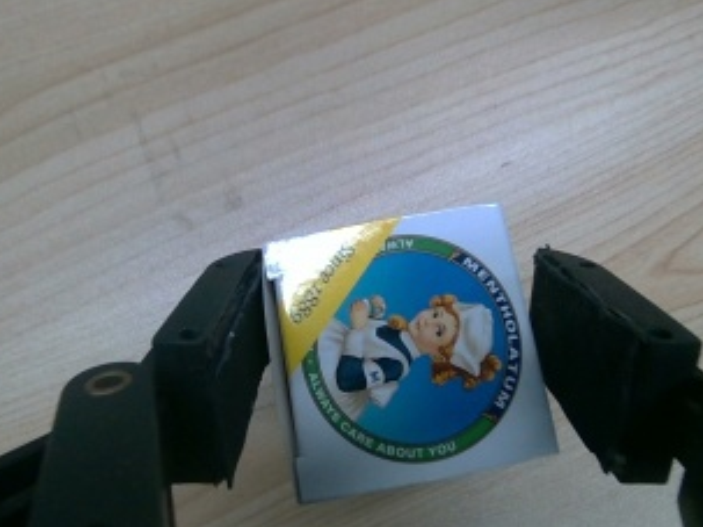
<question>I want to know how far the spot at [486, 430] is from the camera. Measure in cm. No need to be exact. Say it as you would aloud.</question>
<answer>Nine centimetres.</answer>
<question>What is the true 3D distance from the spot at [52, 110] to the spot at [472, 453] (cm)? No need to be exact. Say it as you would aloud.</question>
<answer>Sixteen centimetres.</answer>
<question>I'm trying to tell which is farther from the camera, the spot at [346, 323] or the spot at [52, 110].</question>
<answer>The spot at [52, 110].</answer>
